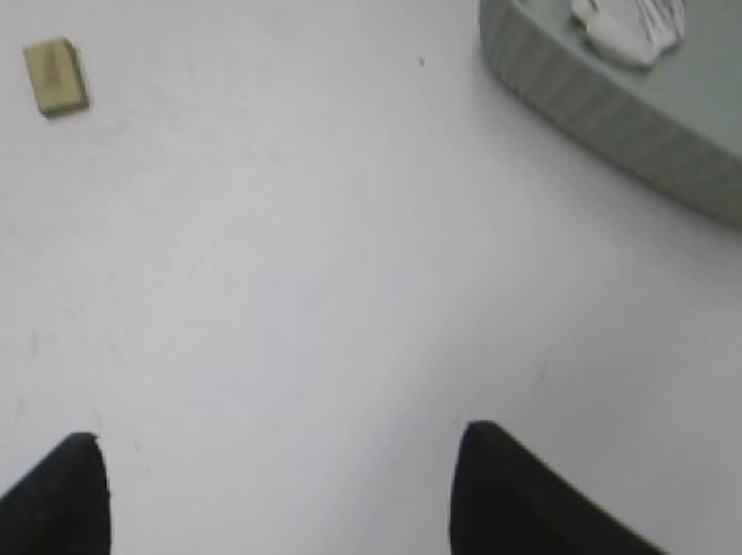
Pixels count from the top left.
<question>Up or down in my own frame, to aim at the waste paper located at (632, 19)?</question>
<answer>Up.</answer>
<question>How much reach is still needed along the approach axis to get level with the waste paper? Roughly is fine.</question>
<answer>About 258 millimetres.</answer>
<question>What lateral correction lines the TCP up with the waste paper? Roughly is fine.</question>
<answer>Right 158 millimetres.</answer>
